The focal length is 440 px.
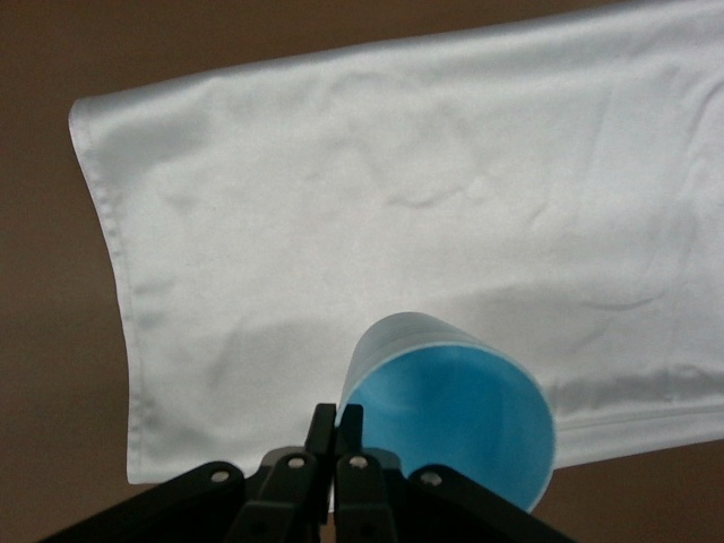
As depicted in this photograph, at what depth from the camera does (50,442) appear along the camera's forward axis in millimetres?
356

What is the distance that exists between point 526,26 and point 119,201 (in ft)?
1.16

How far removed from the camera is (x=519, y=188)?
0.35 meters

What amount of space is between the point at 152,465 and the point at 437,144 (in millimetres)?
341

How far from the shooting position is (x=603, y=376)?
35.2cm

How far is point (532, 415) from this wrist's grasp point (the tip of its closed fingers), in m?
0.07

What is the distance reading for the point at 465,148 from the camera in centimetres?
35.1

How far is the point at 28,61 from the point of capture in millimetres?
351

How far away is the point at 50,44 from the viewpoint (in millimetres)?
351

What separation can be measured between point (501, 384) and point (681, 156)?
11.42 inches

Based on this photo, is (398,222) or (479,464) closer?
(479,464)

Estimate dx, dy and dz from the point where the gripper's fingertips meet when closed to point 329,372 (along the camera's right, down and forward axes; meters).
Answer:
(-0.018, 0.015, 0.187)

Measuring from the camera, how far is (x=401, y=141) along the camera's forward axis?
0.35 m

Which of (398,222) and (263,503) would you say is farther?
(398,222)

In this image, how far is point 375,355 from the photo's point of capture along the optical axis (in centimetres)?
16.2

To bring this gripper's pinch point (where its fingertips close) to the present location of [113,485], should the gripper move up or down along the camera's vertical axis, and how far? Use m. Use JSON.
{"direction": "down", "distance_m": 0.110}

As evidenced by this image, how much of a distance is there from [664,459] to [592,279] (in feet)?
0.53

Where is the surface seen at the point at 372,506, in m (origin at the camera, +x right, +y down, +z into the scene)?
(0.002, 0.049, 0.094)

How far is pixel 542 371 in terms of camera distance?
1.156 ft

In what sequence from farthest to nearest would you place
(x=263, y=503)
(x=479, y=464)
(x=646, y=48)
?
(x=646, y=48), (x=479, y=464), (x=263, y=503)

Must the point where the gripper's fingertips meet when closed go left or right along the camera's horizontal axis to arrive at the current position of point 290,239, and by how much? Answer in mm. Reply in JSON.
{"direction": "left", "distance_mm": 50}

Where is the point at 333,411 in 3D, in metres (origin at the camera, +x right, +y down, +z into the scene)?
(-0.011, 0.047, 0.153)

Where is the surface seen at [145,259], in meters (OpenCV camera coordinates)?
(-0.177, -0.013, 0.351)

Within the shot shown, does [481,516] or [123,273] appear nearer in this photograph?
[481,516]

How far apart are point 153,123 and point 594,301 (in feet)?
1.23

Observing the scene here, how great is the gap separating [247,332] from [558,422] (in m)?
0.26

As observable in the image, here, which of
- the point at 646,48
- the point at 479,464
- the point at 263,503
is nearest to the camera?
the point at 263,503
